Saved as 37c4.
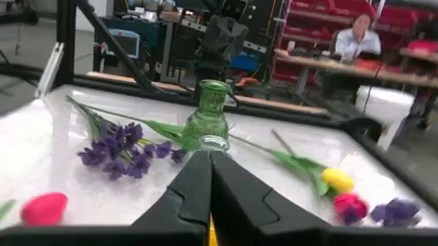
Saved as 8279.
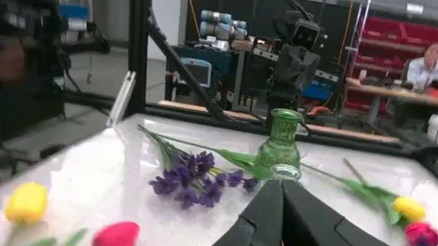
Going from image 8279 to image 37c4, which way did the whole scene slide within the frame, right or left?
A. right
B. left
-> B. left
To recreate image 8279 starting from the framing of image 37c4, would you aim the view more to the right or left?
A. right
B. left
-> B. left
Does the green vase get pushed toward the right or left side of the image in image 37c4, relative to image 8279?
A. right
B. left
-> B. left
